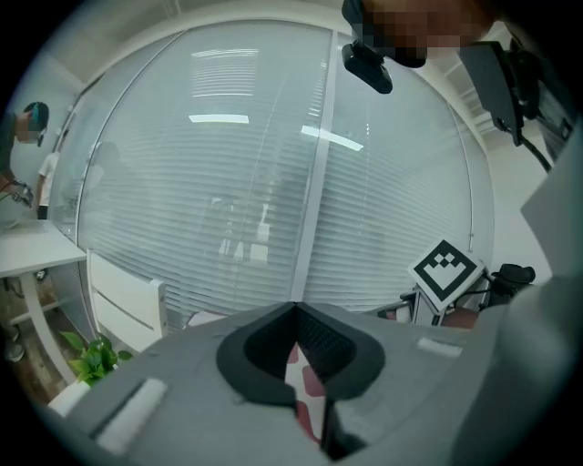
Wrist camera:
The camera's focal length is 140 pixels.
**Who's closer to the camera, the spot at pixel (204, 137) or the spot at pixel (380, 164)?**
the spot at pixel (204, 137)

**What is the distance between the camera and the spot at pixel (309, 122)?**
approx. 34.9 centimetres

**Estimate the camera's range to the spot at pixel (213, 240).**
approx. 33.6 centimetres

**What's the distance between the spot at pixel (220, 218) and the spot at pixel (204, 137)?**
approx. 25.2 centimetres

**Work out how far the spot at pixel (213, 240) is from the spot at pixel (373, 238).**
approx. 46.8 centimetres

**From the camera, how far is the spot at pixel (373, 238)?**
approx. 39.4 centimetres

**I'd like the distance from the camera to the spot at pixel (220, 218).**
approx. 33.6 centimetres

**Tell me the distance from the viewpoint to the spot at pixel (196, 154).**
approx. 31.4 centimetres

